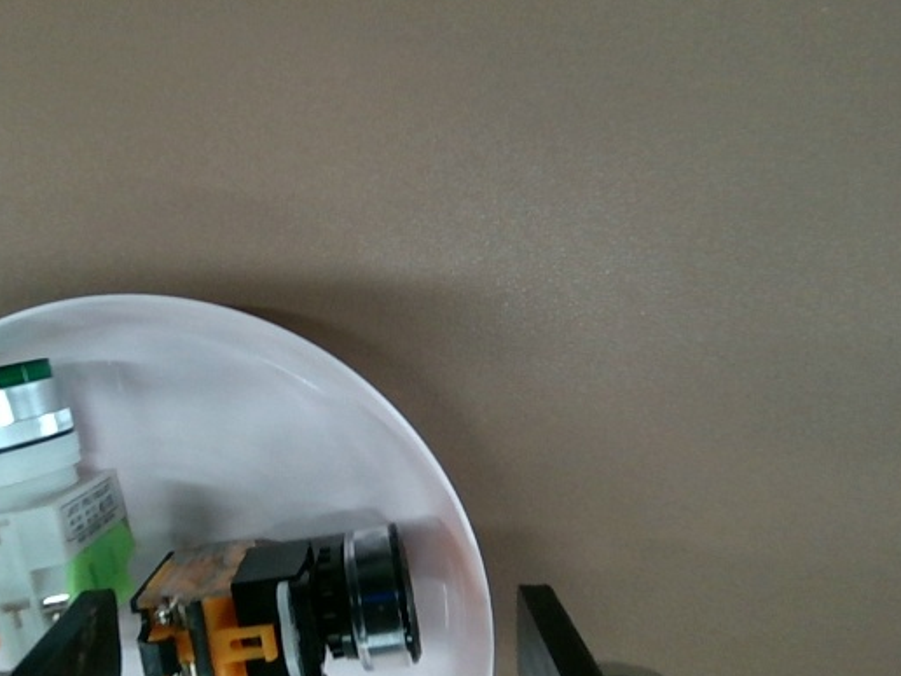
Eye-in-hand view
(1) If this image were shown on a transparent display and viewed from its front, is the white switch at (25, 488) to the right or left of the orange switch at (275, 619)?
Solution: Left
(2) Looking at this photo, which side of the orange switch at (275, 619) holds the white switch at (25, 488), left or right?
Solution: Left
(3) Which of the orange switch at (275, 619) or the white switch at (25, 488) sits with a smaller gap to the image's upper border?
Solution: The white switch
